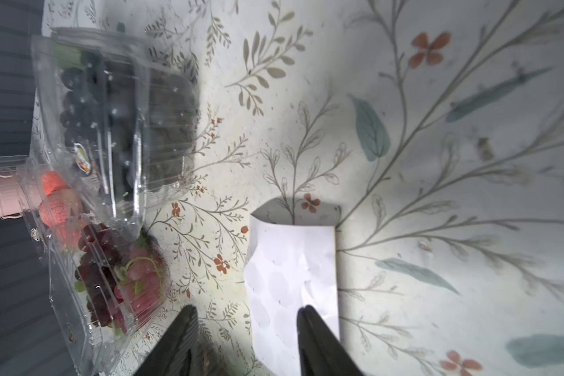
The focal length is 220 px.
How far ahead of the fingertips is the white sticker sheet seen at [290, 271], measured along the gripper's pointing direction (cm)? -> 4.8 cm
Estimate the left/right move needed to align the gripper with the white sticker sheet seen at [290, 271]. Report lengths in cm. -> 2.5 cm to the right
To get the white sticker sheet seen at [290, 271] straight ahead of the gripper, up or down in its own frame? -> down
